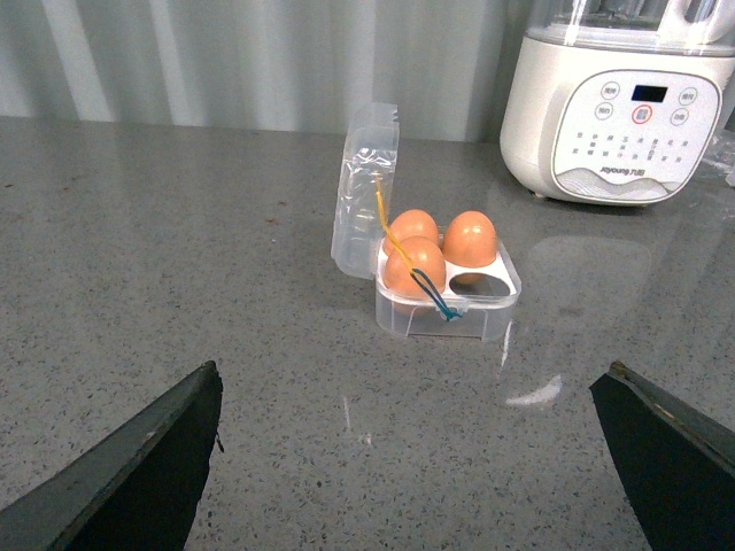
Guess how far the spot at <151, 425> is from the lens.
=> 7.6 cm, roughly.
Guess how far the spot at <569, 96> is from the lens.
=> 45.6 cm, roughly.
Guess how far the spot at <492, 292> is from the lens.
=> 32.8 cm, roughly.
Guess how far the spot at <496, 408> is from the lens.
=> 27.1 cm, roughly.
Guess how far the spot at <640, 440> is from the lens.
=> 8.6 cm, roughly.
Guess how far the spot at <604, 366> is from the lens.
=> 30.6 cm, roughly.
